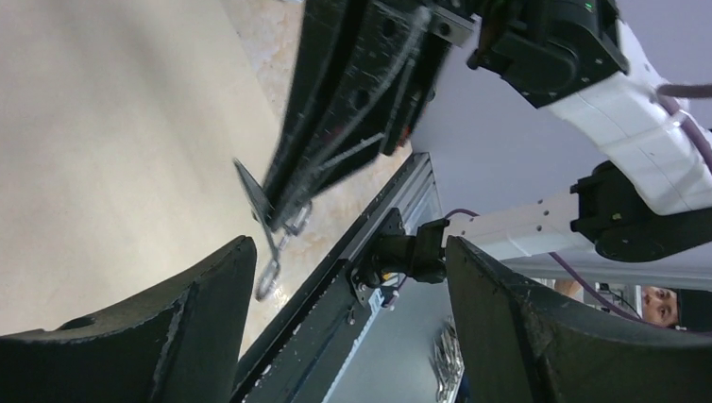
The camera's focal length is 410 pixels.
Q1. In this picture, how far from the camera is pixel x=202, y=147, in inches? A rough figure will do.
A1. I'd say 15 in.

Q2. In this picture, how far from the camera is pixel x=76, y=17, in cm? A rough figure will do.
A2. It's about 29 cm away.

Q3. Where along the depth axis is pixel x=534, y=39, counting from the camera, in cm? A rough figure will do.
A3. About 23 cm from the camera.

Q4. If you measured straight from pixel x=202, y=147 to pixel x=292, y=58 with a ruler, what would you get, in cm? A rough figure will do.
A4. It's about 19 cm.

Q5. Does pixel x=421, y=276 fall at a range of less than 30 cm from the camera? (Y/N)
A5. N

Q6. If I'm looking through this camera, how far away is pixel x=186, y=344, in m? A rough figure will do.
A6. It's about 0.09 m away.

